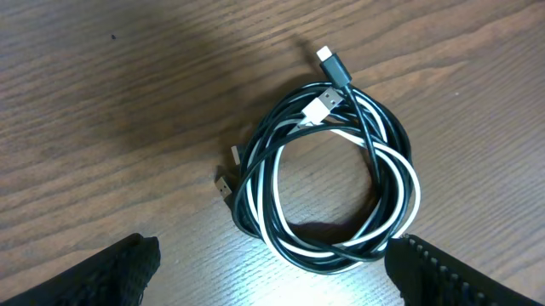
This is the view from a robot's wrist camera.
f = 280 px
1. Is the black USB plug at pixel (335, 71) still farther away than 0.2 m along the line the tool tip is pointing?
no
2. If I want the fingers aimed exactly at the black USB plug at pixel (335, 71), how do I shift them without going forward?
Shift it 0.039 m right and 0.042 m up.
